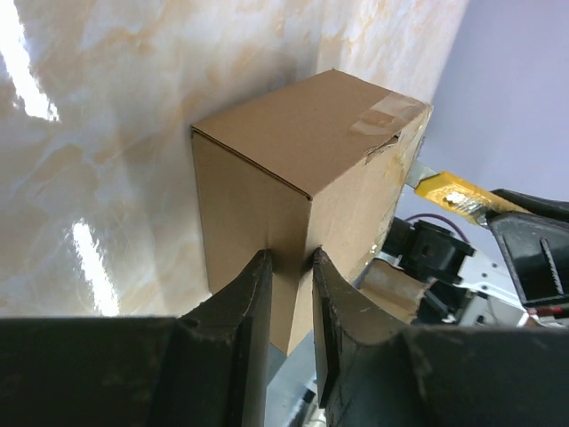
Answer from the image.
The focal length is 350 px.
Operator: How far is the spot at pixel (373, 33) from the spot at pixel (539, 321)?
[A] 24cm
[B] 11cm
[C] 5cm
[D] 3cm
Robot: [A] 24cm
Operator: What depth does the camera see the spot at pixel (378, 36) at?
[A] 27cm
[B] 7cm
[C] 3cm
[D] 14cm
Robot: [A] 27cm
Operator: I'd like the distance from the camera to the spot at pixel (430, 61).
[A] 49cm
[B] 24cm
Robot: [A] 49cm
Operator: Give the depth of the spot at pixel (373, 33) relative to the camera.
[A] 43cm
[B] 26cm
[C] 115cm
[D] 70cm
Robot: [B] 26cm
Operator: Let me know the depth of the spot at pixel (63, 96).
[A] 15cm
[B] 9cm
[C] 5cm
Robot: [B] 9cm
